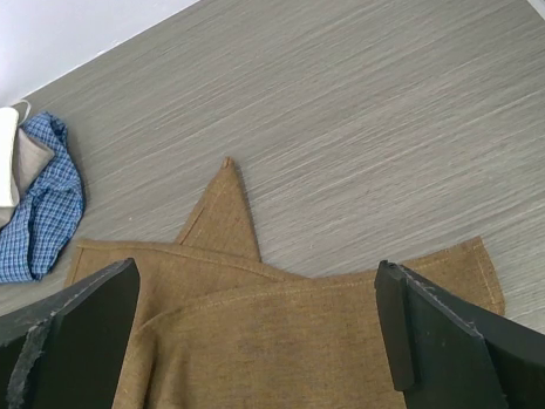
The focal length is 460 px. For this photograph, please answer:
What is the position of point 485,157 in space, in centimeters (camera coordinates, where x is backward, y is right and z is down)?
(-36.5, 16.9, -3.7)

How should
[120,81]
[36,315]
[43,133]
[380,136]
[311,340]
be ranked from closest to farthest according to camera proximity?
[36,315] < [311,340] < [380,136] < [43,133] < [120,81]

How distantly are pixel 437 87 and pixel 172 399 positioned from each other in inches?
13.22

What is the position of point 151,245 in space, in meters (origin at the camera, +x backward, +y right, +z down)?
(-0.437, -0.116, 0.040)

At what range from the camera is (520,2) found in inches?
16.45

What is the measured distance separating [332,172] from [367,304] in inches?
4.79

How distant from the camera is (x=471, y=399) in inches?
3.37

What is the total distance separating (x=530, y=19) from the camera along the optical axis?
16.03 inches

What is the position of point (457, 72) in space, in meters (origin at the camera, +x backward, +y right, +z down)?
(-0.409, 0.163, -0.116)

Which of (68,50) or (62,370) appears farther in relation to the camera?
(68,50)

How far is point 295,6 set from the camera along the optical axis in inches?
20.28

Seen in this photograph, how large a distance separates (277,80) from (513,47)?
217 mm

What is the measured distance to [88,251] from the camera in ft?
1.519

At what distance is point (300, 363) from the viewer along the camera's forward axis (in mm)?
338

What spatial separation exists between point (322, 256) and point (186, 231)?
135 millimetres

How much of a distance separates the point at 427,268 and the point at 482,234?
4.8 cm

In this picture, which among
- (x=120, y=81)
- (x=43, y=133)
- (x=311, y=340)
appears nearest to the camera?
(x=311, y=340)

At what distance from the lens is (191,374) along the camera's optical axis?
0.336 metres

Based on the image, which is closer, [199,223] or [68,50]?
[199,223]

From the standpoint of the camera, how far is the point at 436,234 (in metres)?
0.351

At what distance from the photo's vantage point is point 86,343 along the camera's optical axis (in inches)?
4.20

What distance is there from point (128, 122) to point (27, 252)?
7.05 inches

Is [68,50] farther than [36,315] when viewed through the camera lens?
Yes
